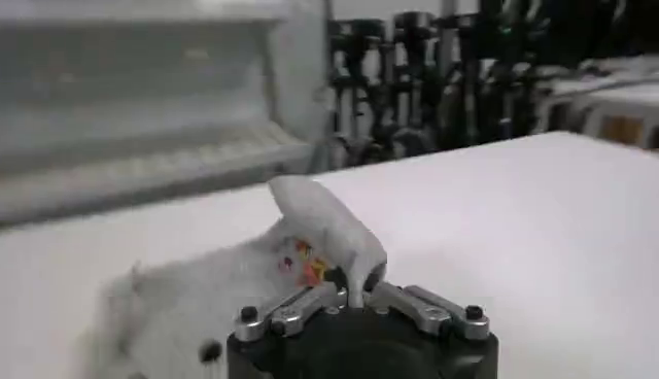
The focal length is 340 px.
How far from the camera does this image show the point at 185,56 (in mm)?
1092

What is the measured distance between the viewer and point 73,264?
0.393m

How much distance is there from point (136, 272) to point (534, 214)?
1.689 ft

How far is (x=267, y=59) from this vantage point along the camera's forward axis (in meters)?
1.171

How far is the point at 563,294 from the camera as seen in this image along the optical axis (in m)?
0.329

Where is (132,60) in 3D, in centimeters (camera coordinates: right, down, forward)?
(-60.6, -40.9, 103.1)

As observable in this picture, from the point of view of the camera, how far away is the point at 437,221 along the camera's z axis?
46.3cm

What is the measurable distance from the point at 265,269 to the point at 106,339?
0.507ft

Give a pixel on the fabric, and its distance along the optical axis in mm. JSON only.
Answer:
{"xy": [197, 303], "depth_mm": 331}

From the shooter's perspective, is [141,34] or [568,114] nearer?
[141,34]

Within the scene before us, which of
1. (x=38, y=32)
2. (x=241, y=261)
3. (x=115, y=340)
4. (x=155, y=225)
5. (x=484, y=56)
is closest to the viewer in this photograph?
(x=115, y=340)

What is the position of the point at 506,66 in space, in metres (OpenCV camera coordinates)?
(0.762, -0.554, 1.464)

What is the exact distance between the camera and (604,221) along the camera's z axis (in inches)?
17.77

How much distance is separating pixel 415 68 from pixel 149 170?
951mm

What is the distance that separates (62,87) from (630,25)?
7.945ft

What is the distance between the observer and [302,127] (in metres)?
1.105

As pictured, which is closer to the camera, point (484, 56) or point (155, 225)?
point (155, 225)

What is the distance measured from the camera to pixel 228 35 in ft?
3.700
